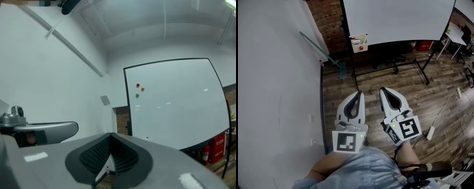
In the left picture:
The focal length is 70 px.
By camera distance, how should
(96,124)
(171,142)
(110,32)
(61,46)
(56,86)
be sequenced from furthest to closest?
(110,32) > (96,124) > (61,46) > (56,86) > (171,142)

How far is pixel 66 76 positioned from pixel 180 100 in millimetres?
1236

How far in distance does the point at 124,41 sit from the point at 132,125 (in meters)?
2.050

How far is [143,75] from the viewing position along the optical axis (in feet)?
2.304

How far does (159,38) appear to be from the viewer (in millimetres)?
1568

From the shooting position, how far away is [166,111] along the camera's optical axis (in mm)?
539

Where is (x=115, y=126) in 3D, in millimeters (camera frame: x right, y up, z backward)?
(-55, -650, -1371)

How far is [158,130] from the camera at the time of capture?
1.674 feet

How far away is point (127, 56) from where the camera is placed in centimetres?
172.0

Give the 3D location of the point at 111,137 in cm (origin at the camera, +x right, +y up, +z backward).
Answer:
(-1.0, -6.5, -10.0)

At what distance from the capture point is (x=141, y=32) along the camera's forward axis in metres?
1.479

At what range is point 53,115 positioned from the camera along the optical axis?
527 mm

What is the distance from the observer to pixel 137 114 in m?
0.602

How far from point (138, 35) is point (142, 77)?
1629 millimetres

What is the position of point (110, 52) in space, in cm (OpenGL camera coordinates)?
(-20.3, 124.3, -197.9)

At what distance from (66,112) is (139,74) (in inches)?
35.02

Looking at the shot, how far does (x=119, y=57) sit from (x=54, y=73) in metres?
1.579

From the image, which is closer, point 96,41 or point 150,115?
point 150,115

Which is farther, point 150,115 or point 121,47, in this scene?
point 121,47

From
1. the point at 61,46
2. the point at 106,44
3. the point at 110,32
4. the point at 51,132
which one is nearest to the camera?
the point at 51,132

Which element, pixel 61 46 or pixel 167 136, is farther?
pixel 61 46

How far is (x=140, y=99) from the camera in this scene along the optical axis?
636 millimetres

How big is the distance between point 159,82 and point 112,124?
3.513 ft
